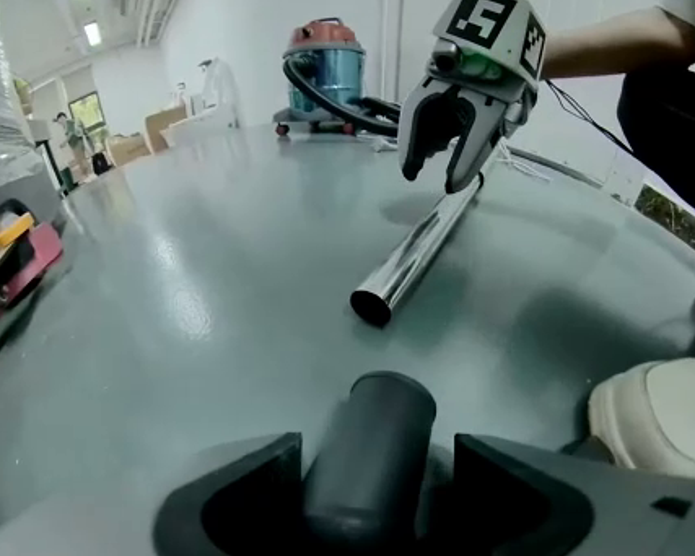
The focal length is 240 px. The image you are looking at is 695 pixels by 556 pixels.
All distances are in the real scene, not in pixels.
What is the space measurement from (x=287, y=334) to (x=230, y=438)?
3.00 inches

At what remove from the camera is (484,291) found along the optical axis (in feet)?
0.63

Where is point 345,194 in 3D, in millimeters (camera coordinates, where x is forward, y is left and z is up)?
(374, 4, 128)

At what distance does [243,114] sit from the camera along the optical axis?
2232 mm

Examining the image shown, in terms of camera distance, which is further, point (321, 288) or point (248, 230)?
point (248, 230)

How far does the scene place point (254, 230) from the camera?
0.978 feet

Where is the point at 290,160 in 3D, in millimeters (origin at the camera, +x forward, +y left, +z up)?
(593, 143, 292)

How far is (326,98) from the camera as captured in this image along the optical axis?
0.67m

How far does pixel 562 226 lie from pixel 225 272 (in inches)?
18.30

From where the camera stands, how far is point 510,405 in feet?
0.37

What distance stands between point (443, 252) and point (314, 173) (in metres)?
0.34

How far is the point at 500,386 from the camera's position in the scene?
123 mm

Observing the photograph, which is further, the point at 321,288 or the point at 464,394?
the point at 321,288

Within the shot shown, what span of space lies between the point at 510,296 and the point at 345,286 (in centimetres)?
14.4

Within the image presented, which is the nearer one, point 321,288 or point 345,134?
point 321,288

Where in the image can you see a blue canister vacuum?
(323, 62)

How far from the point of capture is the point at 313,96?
672 mm

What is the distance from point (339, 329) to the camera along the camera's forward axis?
16.7cm
